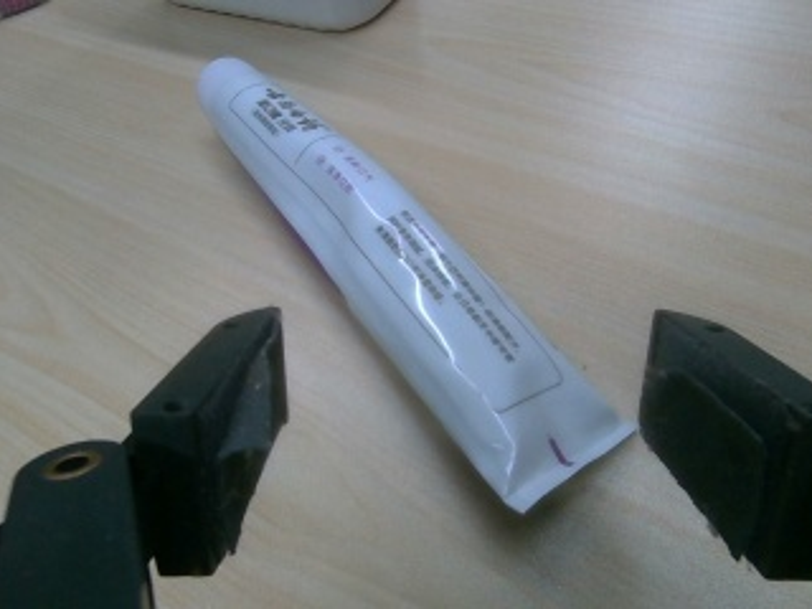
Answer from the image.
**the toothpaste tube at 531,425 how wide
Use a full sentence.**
The real-world width of the toothpaste tube at 531,425 is close to 3.1 cm.

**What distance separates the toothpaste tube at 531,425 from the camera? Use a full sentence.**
From the viewpoint of this photo, the toothpaste tube at 531,425 is 12.0 cm away.

